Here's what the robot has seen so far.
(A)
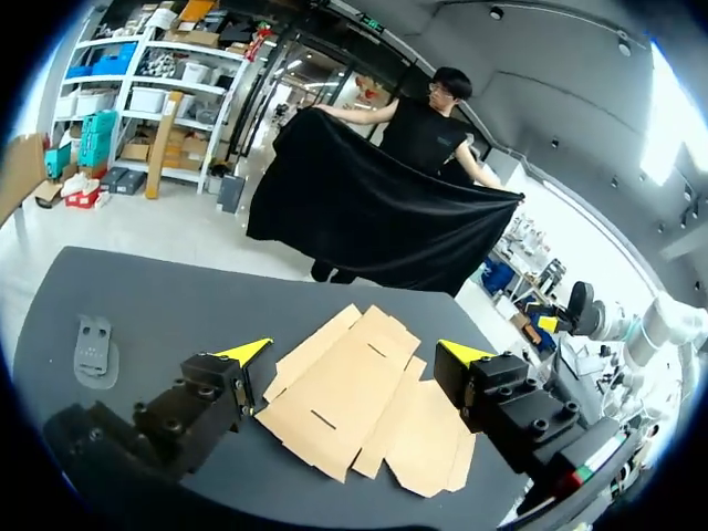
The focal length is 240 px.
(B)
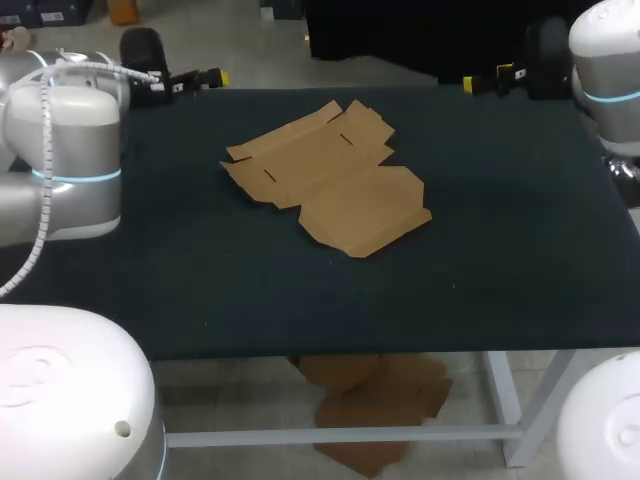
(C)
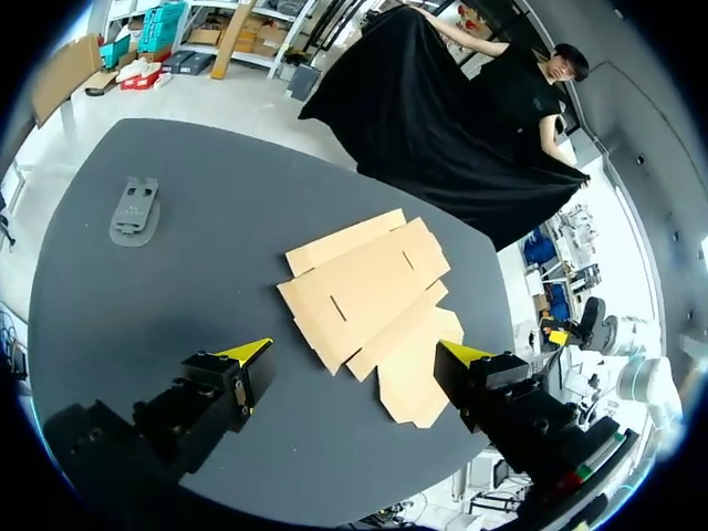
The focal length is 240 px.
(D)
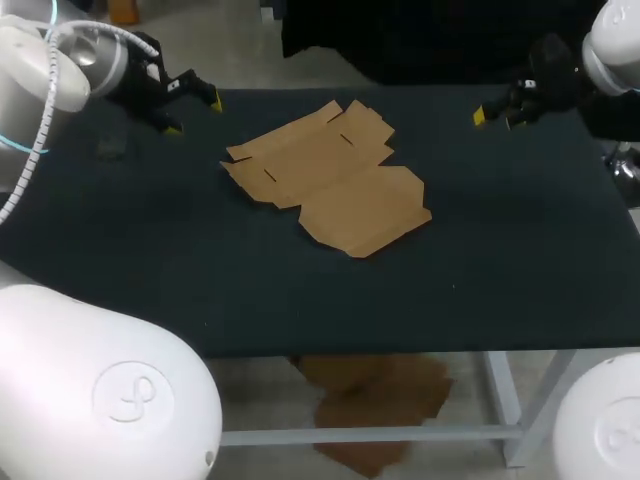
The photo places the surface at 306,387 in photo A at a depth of 0.30 metres.
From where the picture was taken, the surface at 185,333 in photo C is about 0.21 metres away.
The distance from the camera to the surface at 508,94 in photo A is 2.65 metres.
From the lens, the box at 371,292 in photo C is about 0.38 metres away.
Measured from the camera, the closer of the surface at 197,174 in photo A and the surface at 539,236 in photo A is the surface at 197,174 in photo A.
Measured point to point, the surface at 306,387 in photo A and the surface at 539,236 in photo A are 5.01 metres apart.
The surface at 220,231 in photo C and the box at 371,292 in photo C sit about 0.25 metres from each other.
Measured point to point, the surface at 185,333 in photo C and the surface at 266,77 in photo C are 2.43 metres apart.
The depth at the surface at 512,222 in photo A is 4.08 metres.
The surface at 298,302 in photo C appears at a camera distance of 0.30 metres.
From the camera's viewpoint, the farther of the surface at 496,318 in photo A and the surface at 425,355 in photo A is the surface at 496,318 in photo A.
